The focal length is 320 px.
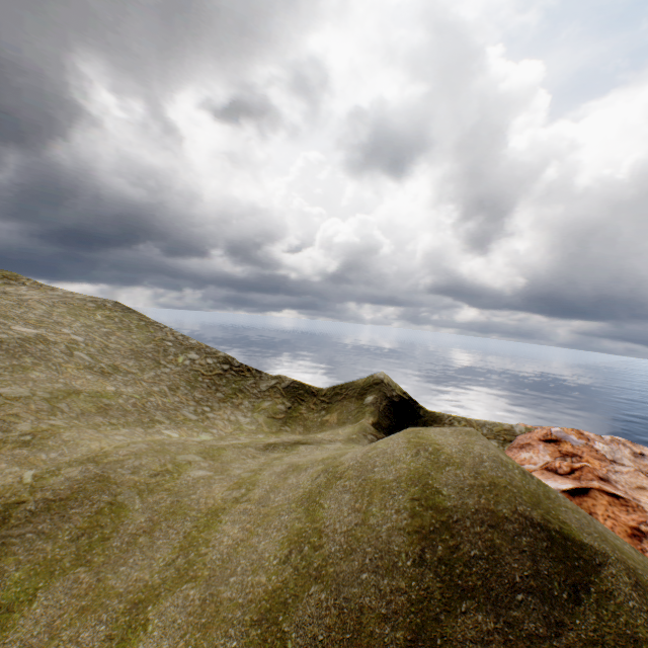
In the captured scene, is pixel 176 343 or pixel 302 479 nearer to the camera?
pixel 302 479

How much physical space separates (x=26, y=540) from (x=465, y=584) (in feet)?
36.4

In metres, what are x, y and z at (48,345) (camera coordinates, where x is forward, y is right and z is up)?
(21.67, -18.45, -1.46)

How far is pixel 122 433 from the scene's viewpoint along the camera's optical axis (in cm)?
1638

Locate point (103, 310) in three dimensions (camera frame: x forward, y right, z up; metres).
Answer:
(33.91, -23.05, 1.43)

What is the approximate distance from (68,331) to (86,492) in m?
20.1

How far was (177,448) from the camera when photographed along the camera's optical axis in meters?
14.8

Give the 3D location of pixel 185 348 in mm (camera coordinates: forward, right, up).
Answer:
(33250, -14183, -2546)

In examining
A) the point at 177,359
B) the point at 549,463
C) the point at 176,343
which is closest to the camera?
the point at 549,463

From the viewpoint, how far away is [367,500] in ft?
28.5

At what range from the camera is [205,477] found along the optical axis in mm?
12469

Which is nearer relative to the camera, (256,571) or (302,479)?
(256,571)

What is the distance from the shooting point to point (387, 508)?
8234mm

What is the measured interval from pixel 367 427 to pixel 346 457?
48.0ft

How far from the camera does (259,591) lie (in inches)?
281

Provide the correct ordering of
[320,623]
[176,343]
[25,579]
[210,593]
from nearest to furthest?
[320,623] < [210,593] < [25,579] < [176,343]

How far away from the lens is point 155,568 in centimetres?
826

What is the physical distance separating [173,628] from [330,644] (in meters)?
3.32

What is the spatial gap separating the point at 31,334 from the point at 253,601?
947 inches

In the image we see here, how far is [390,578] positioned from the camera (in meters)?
6.86

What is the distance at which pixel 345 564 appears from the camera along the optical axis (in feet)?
23.8

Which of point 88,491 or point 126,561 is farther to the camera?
point 88,491

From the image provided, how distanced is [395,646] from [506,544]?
123 inches
